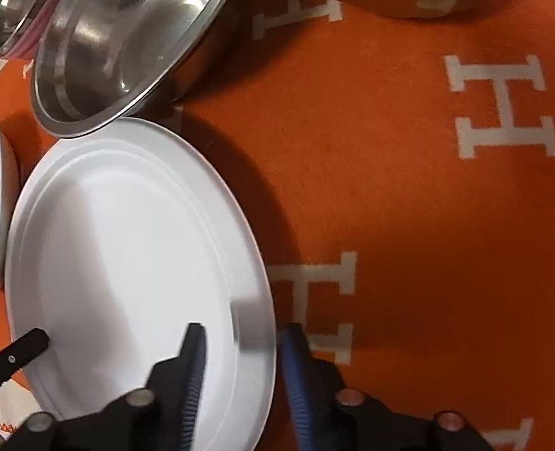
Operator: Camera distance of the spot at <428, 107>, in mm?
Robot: 117 millimeters.
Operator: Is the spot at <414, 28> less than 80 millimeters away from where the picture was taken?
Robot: No.
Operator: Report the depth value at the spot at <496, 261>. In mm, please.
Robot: 106 millimeters.
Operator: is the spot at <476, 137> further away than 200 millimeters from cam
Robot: No.
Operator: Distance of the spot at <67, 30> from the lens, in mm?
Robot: 157 millimeters.
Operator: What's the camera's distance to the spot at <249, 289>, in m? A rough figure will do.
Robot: 0.12 meters.
